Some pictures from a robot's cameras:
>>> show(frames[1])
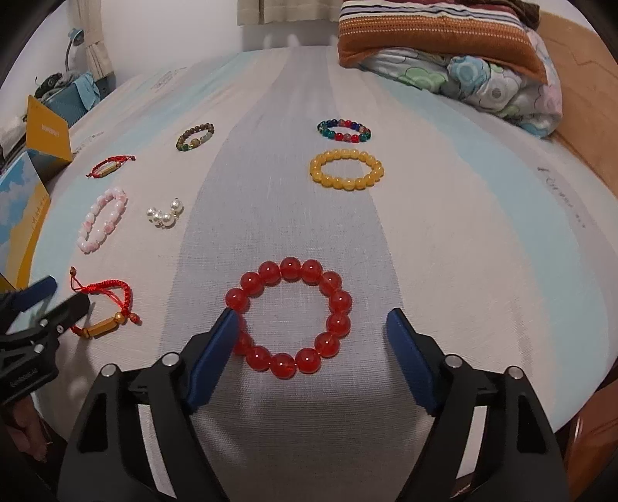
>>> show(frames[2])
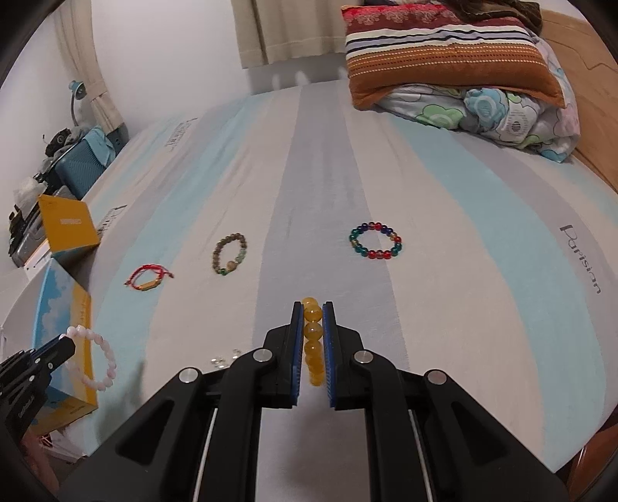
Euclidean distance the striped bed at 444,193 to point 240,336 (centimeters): 37
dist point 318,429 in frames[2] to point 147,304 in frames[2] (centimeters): 28
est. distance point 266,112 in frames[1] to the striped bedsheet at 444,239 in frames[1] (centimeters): 31
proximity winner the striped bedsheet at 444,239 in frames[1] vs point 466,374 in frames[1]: point 466,374 in frames[1]
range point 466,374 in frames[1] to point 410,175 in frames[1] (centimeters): 20
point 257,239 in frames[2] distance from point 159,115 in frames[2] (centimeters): 122
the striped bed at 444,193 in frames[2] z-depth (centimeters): 35
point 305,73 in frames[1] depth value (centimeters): 53
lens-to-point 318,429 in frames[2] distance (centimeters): 17
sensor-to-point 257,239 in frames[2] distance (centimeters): 33
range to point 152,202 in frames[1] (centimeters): 19
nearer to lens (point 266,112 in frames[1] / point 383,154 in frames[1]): point 383,154 in frames[1]
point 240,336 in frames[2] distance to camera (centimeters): 23
